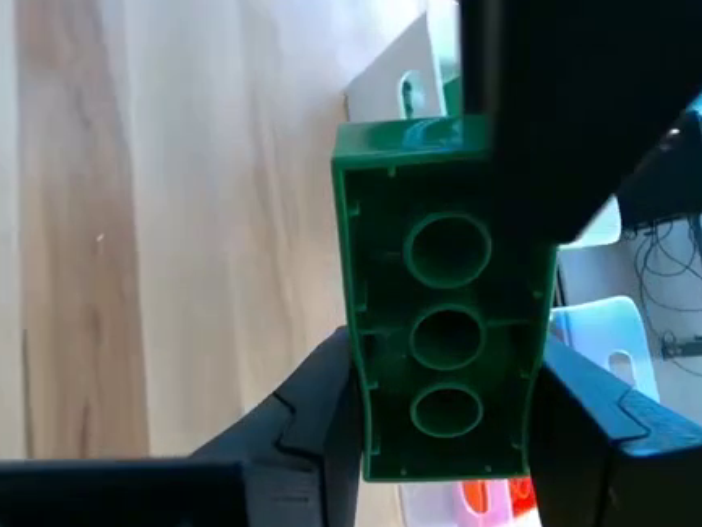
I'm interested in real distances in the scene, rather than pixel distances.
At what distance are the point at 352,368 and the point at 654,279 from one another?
3.093m

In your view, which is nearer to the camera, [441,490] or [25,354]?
[25,354]

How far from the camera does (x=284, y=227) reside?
0.293 meters

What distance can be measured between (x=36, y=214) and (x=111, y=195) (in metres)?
0.031

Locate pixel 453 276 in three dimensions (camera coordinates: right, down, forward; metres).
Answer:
(0.015, 0.002, 0.074)

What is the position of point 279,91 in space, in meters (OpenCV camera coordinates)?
(-0.042, -0.102, 0.311)

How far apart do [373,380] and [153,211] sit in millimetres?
190

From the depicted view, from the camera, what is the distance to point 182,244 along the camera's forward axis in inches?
9.95

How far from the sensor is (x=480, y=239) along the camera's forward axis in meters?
0.073

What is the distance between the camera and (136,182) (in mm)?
245

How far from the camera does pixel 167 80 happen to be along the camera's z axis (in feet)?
0.871

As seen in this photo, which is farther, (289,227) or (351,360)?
(289,227)

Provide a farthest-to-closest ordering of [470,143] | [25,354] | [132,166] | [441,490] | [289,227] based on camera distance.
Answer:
1. [441,490]
2. [289,227]
3. [132,166]
4. [25,354]
5. [470,143]

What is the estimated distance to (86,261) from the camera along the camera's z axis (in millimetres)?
224

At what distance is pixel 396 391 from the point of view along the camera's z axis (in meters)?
0.089

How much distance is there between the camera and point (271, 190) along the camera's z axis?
0.293 metres

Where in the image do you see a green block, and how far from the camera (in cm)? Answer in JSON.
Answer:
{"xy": [443, 292], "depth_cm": 7.8}

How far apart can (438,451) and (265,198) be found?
21.7cm
